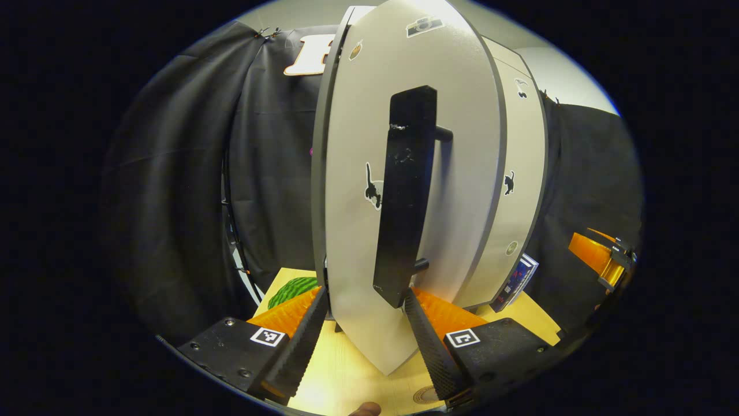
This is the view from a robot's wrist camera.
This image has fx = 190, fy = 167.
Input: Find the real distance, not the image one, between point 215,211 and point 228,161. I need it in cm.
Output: ~20.0 centimeters
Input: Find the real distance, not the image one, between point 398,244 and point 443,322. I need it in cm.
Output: ~6.6 centimeters
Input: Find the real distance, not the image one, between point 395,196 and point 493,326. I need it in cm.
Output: ~10.7 centimeters
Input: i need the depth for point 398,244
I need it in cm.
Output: ~11.9 centimeters
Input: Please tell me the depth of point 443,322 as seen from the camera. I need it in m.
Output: ~0.085 meters
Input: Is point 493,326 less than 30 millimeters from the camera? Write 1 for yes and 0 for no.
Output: 0
